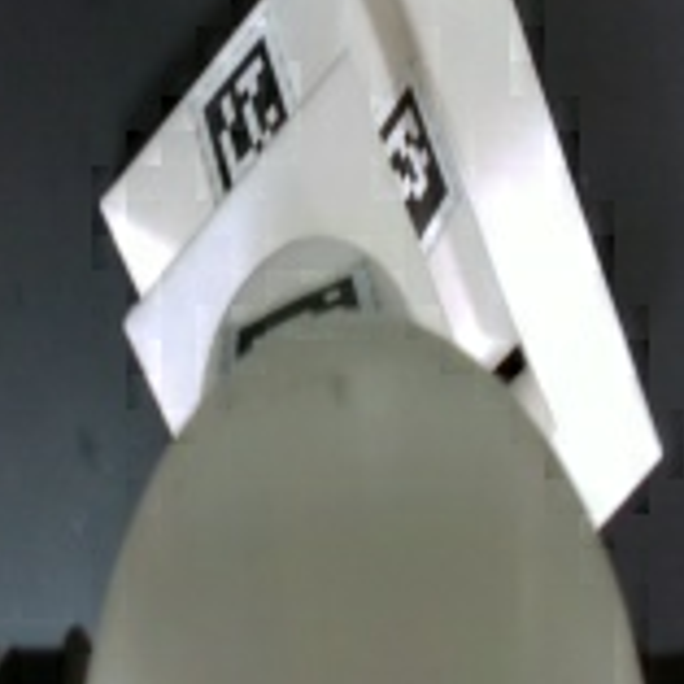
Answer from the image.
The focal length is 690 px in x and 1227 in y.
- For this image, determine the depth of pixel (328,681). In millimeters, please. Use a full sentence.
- The estimated depth of pixel (328,681) from the camera is 64mm.
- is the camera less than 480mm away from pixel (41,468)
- yes
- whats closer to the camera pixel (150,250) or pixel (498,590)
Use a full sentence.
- Of pixel (498,590) and pixel (150,250), the one nearer the lens is pixel (498,590).
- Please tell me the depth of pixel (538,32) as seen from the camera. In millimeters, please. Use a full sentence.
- The distance from the camera to pixel (538,32) comes out to 193mm.
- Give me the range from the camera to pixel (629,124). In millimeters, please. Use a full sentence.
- The z-distance from the camera to pixel (629,124) is 197mm.
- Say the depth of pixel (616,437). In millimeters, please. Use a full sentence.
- The distance from the camera to pixel (616,437) is 183mm.
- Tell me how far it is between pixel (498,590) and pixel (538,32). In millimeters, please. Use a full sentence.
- Taking depth into account, pixel (498,590) and pixel (538,32) are 145mm apart.
